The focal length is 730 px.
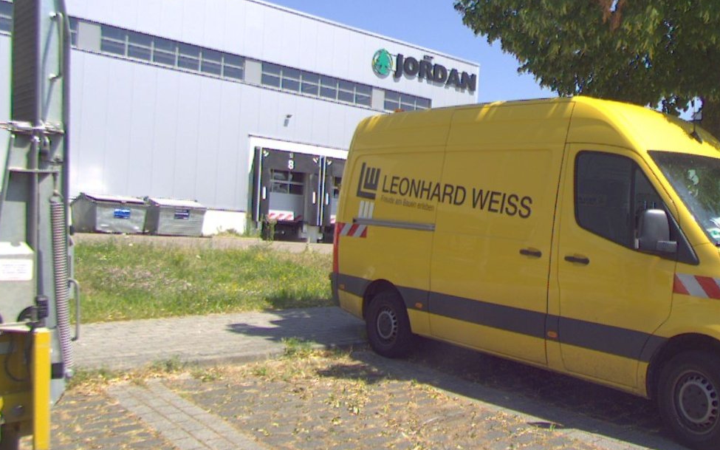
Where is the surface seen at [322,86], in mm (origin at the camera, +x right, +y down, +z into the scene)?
(-2178, -8036, 45110)

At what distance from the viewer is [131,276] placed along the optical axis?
11.0 meters

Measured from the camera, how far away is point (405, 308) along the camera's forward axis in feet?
25.0

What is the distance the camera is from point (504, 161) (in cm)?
657

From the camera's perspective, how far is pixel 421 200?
7.49 m

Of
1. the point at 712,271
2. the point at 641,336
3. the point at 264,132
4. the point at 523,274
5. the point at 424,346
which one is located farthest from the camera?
the point at 264,132

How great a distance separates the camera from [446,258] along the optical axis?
7045 mm

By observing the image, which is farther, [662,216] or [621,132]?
[621,132]

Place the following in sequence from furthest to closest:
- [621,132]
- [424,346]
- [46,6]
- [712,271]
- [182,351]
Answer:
1. [424,346]
2. [182,351]
3. [621,132]
4. [712,271]
5. [46,6]

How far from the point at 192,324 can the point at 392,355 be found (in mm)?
2470

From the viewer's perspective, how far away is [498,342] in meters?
6.51

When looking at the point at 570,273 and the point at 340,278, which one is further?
the point at 340,278

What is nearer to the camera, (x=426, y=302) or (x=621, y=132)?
(x=621, y=132)

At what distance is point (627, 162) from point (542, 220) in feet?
3.02

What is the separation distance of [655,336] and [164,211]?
26989 millimetres

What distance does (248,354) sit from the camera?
7.31m

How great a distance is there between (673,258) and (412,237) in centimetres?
296

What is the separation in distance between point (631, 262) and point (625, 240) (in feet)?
0.68

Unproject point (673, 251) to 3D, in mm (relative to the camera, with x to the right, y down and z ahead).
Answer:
(2271, 182, 5092)

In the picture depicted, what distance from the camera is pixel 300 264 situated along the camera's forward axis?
538 inches

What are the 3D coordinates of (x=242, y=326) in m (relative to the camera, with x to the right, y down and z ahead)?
(-1.34, 1.13, 8.66)

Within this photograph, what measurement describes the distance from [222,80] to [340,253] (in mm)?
28253

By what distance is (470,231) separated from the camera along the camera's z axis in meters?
6.84
